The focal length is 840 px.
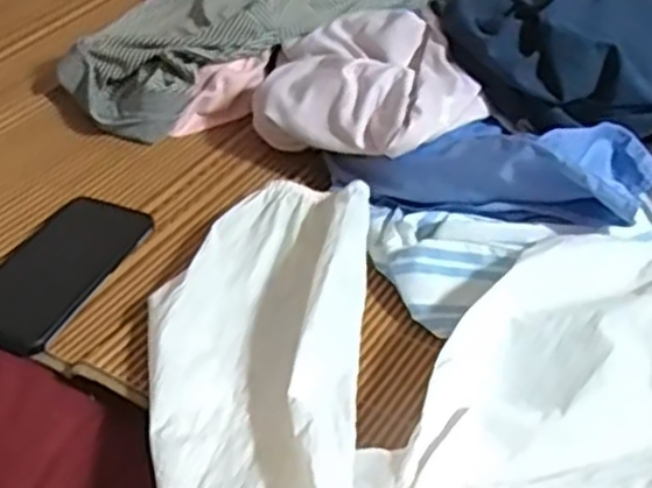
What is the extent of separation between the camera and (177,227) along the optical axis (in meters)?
0.674

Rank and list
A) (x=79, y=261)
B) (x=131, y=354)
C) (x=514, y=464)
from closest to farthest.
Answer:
(x=514, y=464), (x=131, y=354), (x=79, y=261)

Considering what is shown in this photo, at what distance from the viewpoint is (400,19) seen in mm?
735

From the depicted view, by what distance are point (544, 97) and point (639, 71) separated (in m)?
0.072

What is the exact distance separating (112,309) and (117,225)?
88 mm

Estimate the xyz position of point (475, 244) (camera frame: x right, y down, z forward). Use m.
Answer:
(0.108, 0.000, 0.611)

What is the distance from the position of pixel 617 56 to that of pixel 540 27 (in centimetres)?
6.2

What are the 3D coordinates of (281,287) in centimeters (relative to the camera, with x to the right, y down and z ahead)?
(-3.2, 3.1, 60.6)

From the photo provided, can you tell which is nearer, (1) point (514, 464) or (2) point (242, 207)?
(1) point (514, 464)

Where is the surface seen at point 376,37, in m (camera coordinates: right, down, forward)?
(0.044, -0.181, 0.740)

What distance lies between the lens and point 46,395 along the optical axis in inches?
21.71

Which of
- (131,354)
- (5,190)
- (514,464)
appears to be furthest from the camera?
(5,190)

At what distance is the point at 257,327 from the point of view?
57.6 cm

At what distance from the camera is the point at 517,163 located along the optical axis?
60.1 cm

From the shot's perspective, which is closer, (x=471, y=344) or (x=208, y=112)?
(x=471, y=344)

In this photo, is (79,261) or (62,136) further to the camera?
(62,136)

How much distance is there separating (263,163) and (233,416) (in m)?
0.293

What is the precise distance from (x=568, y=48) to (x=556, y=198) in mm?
124

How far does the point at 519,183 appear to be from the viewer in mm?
612

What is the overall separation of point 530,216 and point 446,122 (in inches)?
3.79

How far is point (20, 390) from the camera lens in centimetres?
55.5

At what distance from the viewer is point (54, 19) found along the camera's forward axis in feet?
3.027

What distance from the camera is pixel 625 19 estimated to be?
0.677 metres
